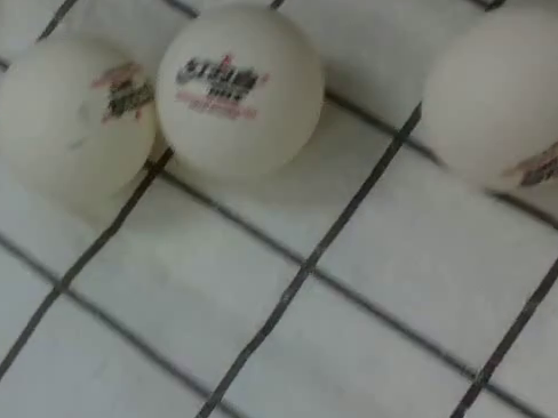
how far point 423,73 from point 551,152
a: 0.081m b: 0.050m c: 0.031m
b
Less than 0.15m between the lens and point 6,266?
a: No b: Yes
a
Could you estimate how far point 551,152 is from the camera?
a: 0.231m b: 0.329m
a
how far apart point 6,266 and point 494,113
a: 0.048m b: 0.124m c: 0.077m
b
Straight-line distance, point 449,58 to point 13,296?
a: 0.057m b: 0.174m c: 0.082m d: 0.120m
d
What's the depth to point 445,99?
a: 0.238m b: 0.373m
a
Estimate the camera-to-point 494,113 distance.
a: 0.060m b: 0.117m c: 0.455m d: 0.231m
d
